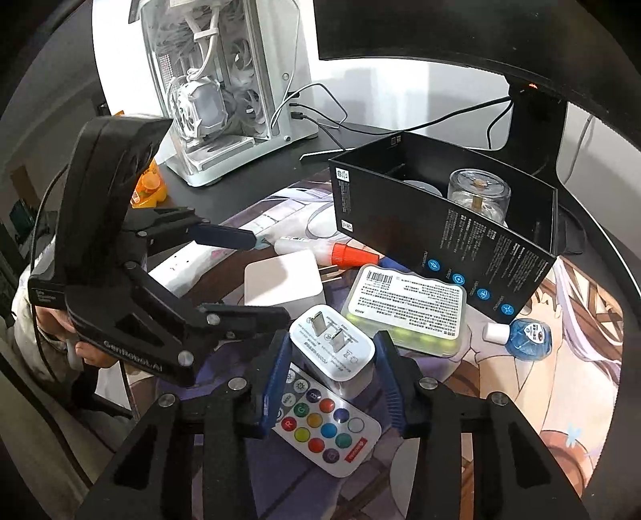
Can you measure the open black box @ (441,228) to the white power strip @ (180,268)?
9.6 inches

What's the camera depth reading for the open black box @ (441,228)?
5.7 inches

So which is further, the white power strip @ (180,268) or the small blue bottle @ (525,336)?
the white power strip

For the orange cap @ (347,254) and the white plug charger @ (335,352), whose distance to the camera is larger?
the orange cap

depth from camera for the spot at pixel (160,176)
13.5 inches

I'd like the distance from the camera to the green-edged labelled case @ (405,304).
5.9 inches

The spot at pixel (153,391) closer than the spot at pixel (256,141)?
yep

